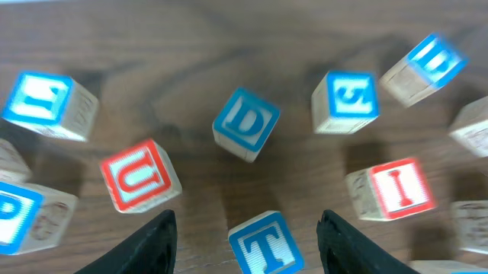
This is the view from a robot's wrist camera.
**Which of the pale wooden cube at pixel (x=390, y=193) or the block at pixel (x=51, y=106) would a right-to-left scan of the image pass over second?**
The block.

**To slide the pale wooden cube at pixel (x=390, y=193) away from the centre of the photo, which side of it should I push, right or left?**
Left.

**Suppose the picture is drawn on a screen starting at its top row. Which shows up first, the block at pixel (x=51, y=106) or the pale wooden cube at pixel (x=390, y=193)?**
The block.

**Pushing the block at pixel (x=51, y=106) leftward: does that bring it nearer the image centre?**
No.

